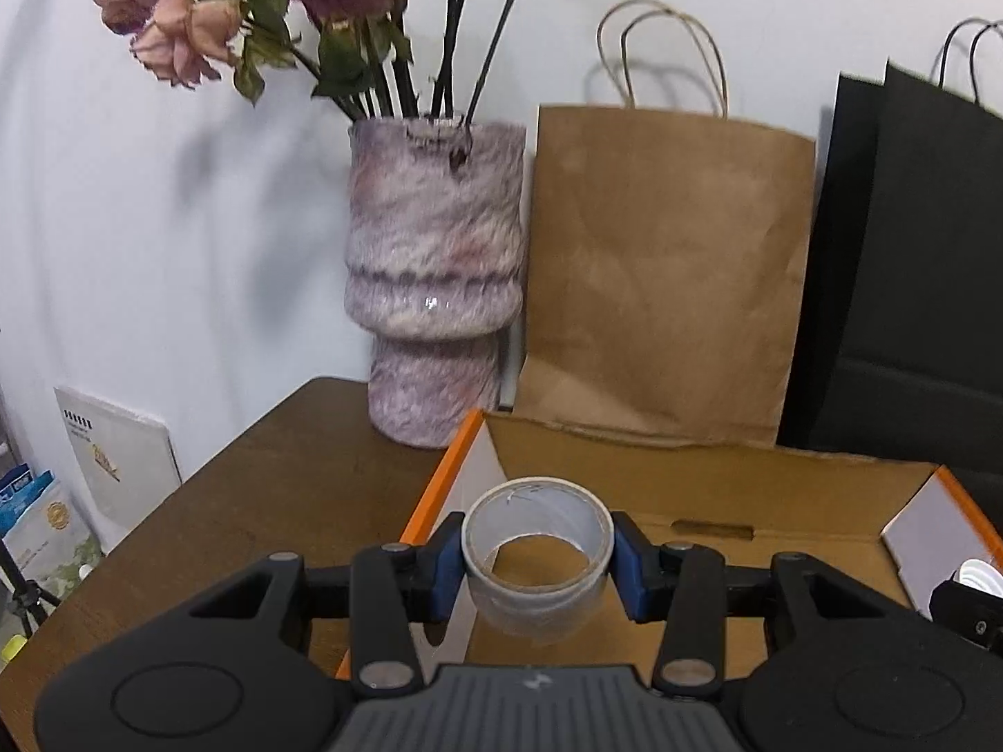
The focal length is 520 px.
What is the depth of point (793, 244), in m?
0.322
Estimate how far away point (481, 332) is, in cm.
34.9
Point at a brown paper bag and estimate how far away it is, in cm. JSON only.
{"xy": [671, 224], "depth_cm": 33.3}
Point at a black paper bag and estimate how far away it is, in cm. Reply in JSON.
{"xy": [962, 302], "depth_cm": 25.7}
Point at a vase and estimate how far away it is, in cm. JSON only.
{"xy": [436, 246], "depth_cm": 30.9}
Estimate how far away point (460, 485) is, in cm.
26.1
